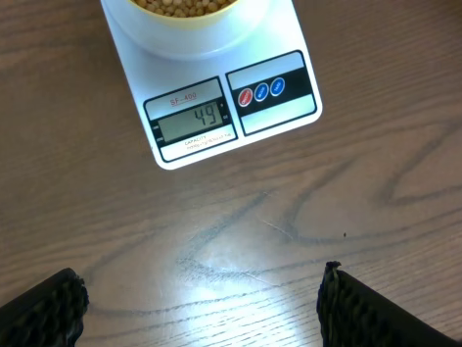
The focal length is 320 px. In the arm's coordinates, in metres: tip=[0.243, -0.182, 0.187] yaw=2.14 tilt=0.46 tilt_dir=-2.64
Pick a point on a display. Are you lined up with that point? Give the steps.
Display: at (199, 119)
Where the gripper would land: (194, 214)
Gap right in the picture ~ 0.003 m
Gap up in the picture ~ 0.082 m
Picture right, in the arm's axes = (cos(yaw), sin(yaw)) = (cos(2.14), sin(2.14)) = (-0.539, 0.842)
Picture up, in the arm's axes = (-sin(yaw), cos(yaw)) = (-0.842, -0.539)
Move = gap right * picture right + gap up * picture up = 0.003 * (-0.539, 0.842) + 0.082 * (-0.842, -0.539) = (-0.071, -0.042) m
Target = tip + move = (0.243, -0.182) + (-0.071, -0.042) = (0.172, -0.224) m
Length of the move = sqrt((-0.071)**2 + (-0.042)**2) = 0.082 m
Lined up (within 0.02 m)? 0.082 >= 0.02, so no
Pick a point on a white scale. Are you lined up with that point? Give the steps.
White scale: at (223, 86)
Where the gripper would land: (194, 214)
Gap right in the picture ~ 0.023 m
Gap up in the picture ~ 0.110 m
Picture right, in the arm's axes = (cos(yaw), sin(yaw)) = (cos(2.14), sin(2.14)) = (-0.539, 0.842)
Picture up, in the arm's axes = (-sin(yaw), cos(yaw)) = (-0.842, -0.539)
Move = gap right * picture right + gap up * picture up = 0.023 * (-0.539, 0.842) + 0.110 * (-0.842, -0.539) = (-0.105, -0.040) m
Target = tip + move = (0.243, -0.182) + (-0.105, -0.040) = (0.138, -0.222) m
Length of the move = sqrt((-0.105)**2 + (-0.040)**2) = 0.112 m
Lined up (within 0.02 m)? 0.112 >= 0.02, so no
